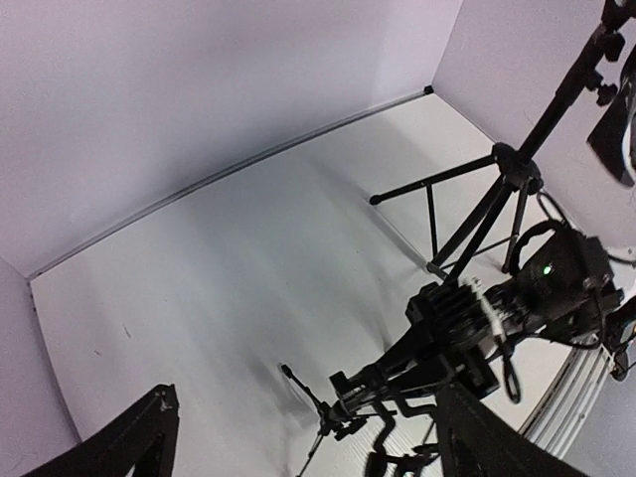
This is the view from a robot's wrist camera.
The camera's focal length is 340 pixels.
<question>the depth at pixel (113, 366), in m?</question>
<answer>0.436 metres.</answer>
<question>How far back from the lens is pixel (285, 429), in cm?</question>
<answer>42.0 centimetres.</answer>
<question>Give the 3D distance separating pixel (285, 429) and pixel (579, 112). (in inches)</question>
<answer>35.2 inches.</answer>
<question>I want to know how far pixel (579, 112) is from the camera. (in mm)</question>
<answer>588 millimetres.</answer>
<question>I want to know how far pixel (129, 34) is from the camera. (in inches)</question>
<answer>13.8 inches.</answer>
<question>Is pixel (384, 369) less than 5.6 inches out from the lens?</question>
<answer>No.</answer>
